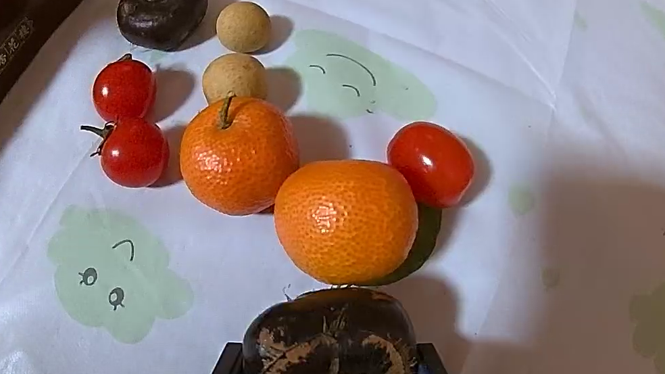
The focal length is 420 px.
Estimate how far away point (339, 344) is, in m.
0.095
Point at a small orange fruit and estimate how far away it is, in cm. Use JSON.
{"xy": [342, 217], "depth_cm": 11.0}
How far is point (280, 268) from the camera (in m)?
0.139
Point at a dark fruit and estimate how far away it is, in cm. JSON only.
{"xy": [331, 360], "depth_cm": 9.5}
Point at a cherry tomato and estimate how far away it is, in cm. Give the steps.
Pixel: (436, 165)
Edges: (406, 125), (461, 199)
Span in the image = sqrt((461 - 406)^2 + (199 - 125)^2) = 92 px
Physical span ≈ 3.1 cm
Distance = focal length * physical span / span in the image = 420 * 3.1 / 92 = 14.2 cm
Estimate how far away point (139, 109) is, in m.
0.151
